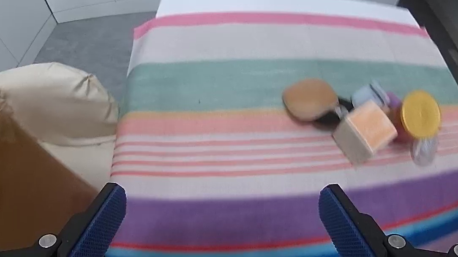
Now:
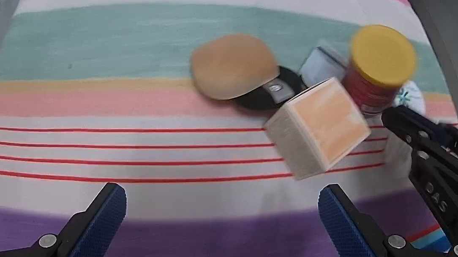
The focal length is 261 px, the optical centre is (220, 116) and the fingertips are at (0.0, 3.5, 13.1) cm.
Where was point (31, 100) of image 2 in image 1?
[170, 124]
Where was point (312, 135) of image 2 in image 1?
[362, 135]
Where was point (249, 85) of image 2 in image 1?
[322, 110]
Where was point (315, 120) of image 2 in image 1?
[362, 125]
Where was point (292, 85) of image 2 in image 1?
[346, 106]
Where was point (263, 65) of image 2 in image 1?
[329, 97]
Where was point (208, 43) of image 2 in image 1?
[291, 86]
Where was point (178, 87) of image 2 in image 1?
[276, 114]
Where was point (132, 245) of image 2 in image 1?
[251, 213]
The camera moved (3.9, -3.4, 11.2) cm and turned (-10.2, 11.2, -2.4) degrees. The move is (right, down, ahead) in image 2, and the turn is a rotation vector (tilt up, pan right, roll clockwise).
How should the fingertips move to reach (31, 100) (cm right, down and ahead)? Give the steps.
Match in image 1: (170, 124)
Lens distortion: too large to triangulate
Depth by eye ≈ 17.3 cm
Right of the camera ≈ -15.7 cm
Down from the camera ≈ -1.3 cm
From the fingertips = (right, down, depth) − fingertips = (-15.7, -1.3, 17.3) − (0.0, 3.5, 13.1) = (-15.7, -4.8, 4.2) cm
If I closed now, would that point be between the fingertips? no
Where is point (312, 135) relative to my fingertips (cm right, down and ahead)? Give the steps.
Match in image 1: (362, 135)
Lens distortion: significant, but it mostly cancels in the depth
Without the rotation = (362, 135) rotated by (10.2, -11.2, 2.4) degrees = (302, 93)
Shift in y = 93 − 135 = -42 px
Pixels from centre = 93 − 116 = -23 px
Depth = (focal length × move down − pixels from centre × move ahead) / shift = (261 × (-3.4) − (-23) × 11.2) / (-42) = (-887.4 − (-257.6)) / (-42) = -629.8 / (-42) = 15.0 cm
Right of the camera ≈ 5.5 cm
Down from the camera ≈ 1.2 cm
From the fingertips = (right, down, depth) − fingertips = (5.5, 1.2, 15.0) − (0.0, 3.5, 13.1) = (5.5, -2.3, 1.9) cm
If I closed now, would that point be between the fingertips? no
